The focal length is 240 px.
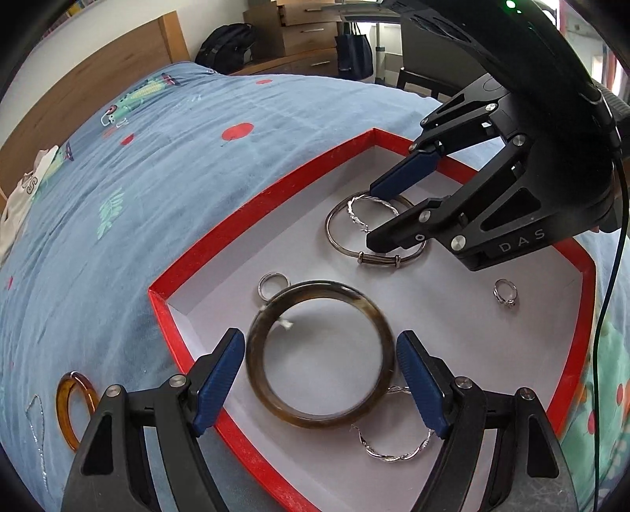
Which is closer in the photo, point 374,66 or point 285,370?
point 285,370

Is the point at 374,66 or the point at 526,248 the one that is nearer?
the point at 526,248

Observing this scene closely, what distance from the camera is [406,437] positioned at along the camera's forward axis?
0.091 metres

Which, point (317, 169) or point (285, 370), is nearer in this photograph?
point (285, 370)

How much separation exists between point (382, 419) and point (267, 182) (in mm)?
188

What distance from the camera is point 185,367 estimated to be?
0.089 meters

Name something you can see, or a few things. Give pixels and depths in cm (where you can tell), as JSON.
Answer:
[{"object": "stone-set ring", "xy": [504, 293]}, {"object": "red-rimmed box", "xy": [271, 188], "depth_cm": 14.1}, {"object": "thin metal bangle", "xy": [337, 245]}, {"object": "small plain ring", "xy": [273, 284]}, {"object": "dark bangle", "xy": [321, 355]}]

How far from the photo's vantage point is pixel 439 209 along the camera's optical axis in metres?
0.098

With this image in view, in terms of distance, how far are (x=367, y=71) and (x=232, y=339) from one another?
68.68 inches

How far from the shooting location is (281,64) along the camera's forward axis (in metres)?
1.050

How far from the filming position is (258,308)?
0.449 ft

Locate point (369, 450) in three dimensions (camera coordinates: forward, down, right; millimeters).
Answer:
(90, 87, 24)

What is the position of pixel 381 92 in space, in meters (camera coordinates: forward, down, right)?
(0.308, -0.284, 0.100)

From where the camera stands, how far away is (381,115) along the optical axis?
24.0 centimetres

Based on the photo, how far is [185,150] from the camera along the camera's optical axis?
26.4cm

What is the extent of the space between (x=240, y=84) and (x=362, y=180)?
0.520m

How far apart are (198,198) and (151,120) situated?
0.495 meters

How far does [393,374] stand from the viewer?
10.4cm
